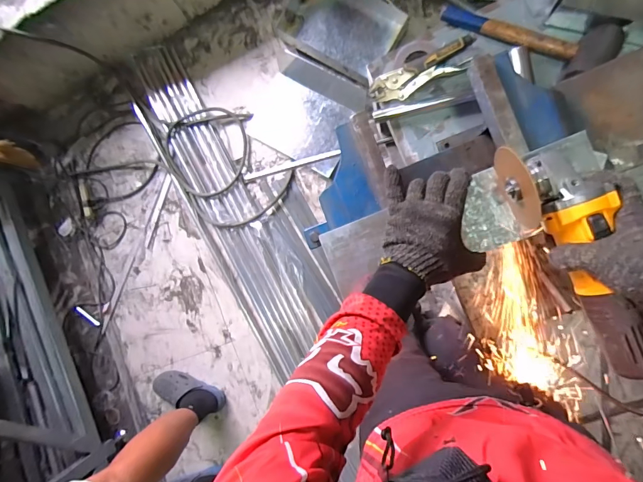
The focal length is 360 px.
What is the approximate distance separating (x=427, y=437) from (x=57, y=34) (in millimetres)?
1545

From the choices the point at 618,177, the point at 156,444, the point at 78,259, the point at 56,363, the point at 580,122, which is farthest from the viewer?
the point at 78,259

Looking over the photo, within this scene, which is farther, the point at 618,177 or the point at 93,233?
the point at 93,233

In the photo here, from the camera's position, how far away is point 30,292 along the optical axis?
1389 millimetres

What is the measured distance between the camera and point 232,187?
4.469 feet

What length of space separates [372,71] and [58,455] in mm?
1668

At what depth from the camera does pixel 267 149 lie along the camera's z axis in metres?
1.355

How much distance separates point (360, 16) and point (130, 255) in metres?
1.224

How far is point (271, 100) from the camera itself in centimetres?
133.6

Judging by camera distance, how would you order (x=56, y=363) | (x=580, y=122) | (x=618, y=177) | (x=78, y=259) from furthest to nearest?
(x=78, y=259)
(x=56, y=363)
(x=580, y=122)
(x=618, y=177)

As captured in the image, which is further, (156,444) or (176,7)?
(176,7)

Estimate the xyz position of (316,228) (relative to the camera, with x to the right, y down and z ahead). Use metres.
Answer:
(-0.010, -0.024, 0.678)

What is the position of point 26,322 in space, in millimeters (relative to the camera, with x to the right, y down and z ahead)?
(-1151, 319, 1394)

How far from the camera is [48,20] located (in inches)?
44.90

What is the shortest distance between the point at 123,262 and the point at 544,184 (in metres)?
1.512

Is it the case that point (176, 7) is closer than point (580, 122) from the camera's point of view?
No

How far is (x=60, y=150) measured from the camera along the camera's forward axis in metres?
1.450

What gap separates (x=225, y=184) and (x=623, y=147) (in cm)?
115.8

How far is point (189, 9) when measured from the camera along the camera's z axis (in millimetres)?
1278

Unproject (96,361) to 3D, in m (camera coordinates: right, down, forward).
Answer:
(-0.946, 0.507, 1.508)

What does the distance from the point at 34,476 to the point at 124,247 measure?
90.6 centimetres

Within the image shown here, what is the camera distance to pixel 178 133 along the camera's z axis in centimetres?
138.5

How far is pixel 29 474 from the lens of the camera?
132.2 centimetres
